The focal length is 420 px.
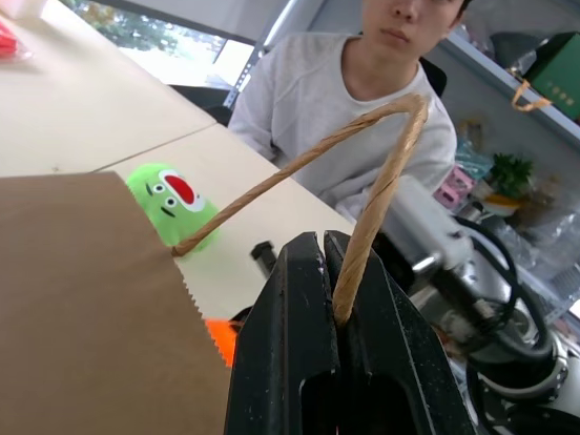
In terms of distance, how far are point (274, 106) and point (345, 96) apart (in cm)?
16.4

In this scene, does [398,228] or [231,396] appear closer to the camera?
[231,396]

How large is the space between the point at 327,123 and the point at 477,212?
922 mm

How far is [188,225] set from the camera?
364 millimetres

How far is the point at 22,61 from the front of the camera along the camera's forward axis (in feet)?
1.540

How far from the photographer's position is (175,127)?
0.585 meters

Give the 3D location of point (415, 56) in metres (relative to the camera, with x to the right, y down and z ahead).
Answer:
(0.223, -0.288, 0.739)

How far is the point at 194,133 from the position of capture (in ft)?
1.995

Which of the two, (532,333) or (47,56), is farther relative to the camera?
(47,56)

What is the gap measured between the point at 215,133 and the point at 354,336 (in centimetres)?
63.5

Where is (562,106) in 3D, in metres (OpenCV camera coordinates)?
(0.841, -0.343, 1.288)

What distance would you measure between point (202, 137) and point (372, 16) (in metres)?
0.364

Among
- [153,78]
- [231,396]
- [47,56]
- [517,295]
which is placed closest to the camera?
[231,396]

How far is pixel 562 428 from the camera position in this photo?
11.79 inches

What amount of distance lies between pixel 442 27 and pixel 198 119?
43.5cm

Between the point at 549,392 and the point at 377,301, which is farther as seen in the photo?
the point at 549,392

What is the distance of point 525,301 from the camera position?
0.284m

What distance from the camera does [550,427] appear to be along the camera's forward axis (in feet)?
0.996

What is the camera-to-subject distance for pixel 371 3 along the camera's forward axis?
702 millimetres

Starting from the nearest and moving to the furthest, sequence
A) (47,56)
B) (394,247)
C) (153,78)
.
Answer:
1. (394,247)
2. (47,56)
3. (153,78)

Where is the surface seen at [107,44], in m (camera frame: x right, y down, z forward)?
(-0.295, -0.281, 0.659)

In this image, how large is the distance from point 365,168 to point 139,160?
1.605 ft

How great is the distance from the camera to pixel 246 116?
91.7cm
